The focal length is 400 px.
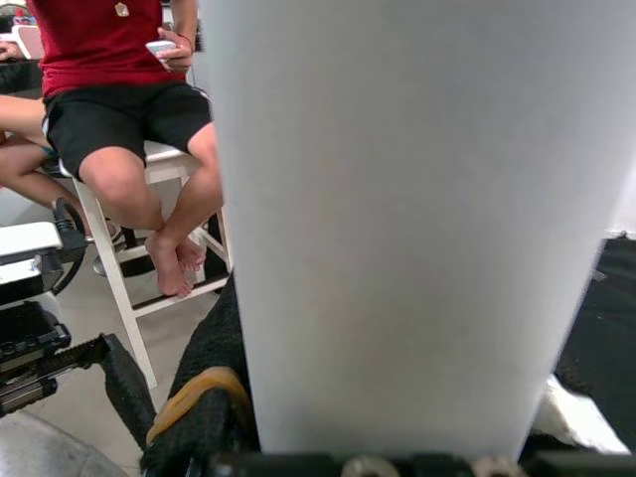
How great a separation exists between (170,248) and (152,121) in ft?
1.05

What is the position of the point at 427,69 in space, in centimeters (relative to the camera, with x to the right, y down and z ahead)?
(1.2, -1.9, 4.5)

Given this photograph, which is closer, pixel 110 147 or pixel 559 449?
pixel 559 449

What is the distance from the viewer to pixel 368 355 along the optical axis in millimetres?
62

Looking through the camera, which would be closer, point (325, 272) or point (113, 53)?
point (325, 272)

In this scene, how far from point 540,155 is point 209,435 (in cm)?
6.4

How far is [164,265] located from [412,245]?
1.08 m

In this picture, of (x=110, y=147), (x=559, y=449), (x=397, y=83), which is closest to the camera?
(x=397, y=83)

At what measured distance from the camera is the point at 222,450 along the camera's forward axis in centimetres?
6.6

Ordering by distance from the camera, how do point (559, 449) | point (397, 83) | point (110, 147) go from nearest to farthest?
point (397, 83), point (559, 449), point (110, 147)

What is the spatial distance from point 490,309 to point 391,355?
0.02 m

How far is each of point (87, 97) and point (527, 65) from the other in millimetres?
1138

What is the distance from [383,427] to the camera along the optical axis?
0.07 meters

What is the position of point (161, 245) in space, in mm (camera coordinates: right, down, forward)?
(-400, 27, 1028)

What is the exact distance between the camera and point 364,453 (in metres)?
0.07

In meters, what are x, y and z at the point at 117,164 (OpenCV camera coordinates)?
(-0.443, -0.157, 0.888)

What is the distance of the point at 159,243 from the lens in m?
1.03

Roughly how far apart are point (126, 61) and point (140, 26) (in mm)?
91

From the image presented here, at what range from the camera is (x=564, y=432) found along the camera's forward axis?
0.07 metres

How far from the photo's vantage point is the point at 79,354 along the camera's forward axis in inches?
8.76

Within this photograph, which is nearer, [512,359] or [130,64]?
[512,359]

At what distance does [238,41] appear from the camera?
0.162 feet

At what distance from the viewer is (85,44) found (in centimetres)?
95.8
